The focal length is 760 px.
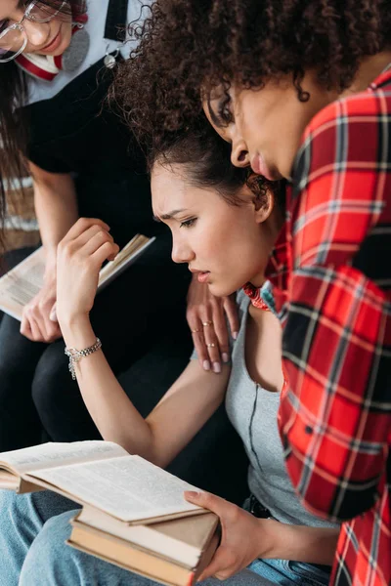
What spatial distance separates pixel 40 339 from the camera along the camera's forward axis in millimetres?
1552

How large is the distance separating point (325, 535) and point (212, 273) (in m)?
0.42

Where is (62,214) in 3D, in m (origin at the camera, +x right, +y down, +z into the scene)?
(-0.29, -0.17, 1.67)

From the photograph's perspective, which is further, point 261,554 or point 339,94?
point 261,554

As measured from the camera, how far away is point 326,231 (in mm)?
662

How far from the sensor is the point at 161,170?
1.19 m

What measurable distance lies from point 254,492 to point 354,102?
81 centimetres

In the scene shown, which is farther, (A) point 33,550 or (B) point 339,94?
(A) point 33,550

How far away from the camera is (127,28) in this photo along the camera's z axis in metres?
1.29

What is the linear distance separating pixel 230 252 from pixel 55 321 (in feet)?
1.64

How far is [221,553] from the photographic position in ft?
3.05

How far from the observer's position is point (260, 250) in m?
1.17

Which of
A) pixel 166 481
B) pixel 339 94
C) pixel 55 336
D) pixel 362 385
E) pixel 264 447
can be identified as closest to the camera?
pixel 362 385

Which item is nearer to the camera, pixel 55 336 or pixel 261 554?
pixel 261 554

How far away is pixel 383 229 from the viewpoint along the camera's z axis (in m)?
0.65

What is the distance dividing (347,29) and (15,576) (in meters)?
0.89

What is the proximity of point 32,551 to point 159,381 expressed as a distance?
0.76m

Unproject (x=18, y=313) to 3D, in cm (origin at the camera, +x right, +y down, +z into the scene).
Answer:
(-37, 4, 158)

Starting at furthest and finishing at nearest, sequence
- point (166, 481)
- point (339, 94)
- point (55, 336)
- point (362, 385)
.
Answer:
point (55, 336)
point (166, 481)
point (339, 94)
point (362, 385)

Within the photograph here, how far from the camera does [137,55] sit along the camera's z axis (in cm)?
118

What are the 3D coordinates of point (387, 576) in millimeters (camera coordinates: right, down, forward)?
(192, 285, 759)

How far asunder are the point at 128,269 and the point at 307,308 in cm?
100

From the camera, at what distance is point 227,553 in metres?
0.93
